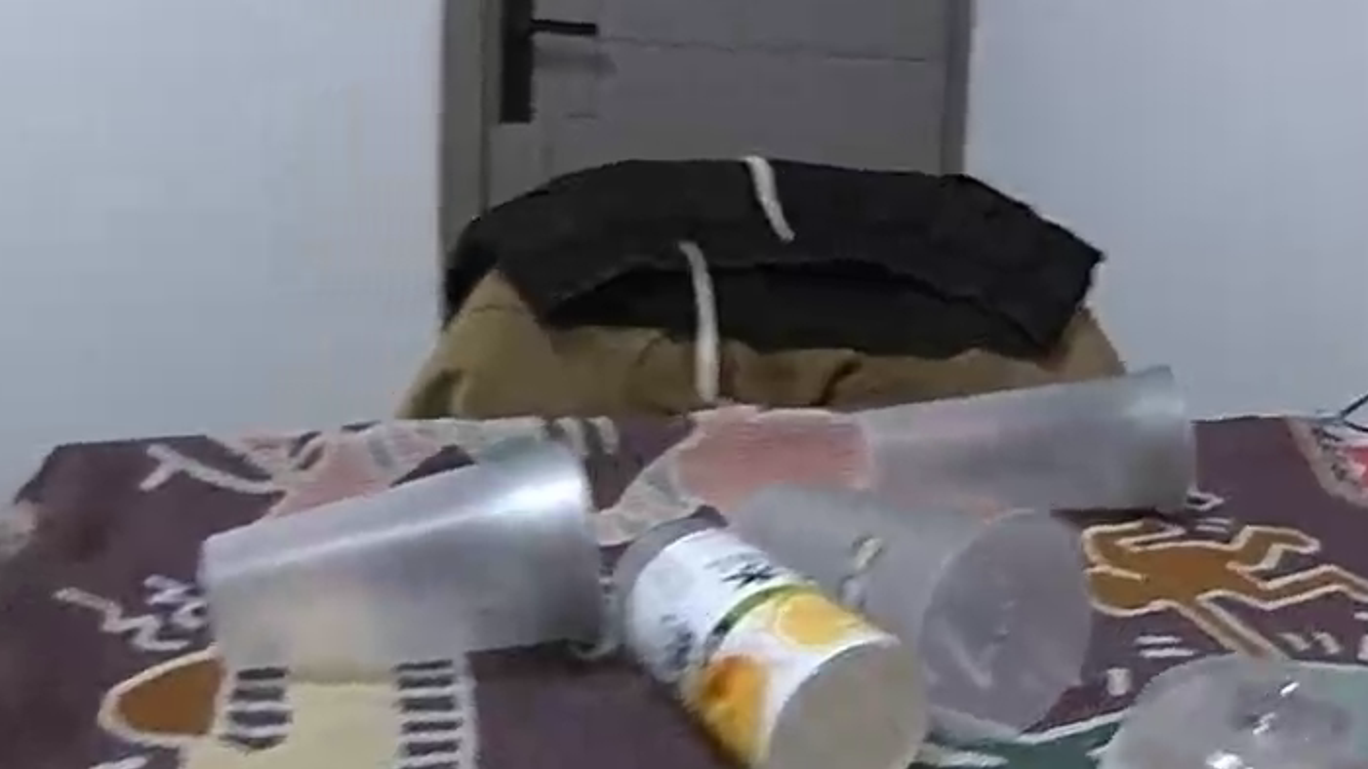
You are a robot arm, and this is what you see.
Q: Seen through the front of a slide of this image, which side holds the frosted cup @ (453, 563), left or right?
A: left
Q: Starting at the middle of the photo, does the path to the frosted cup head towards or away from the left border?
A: towards
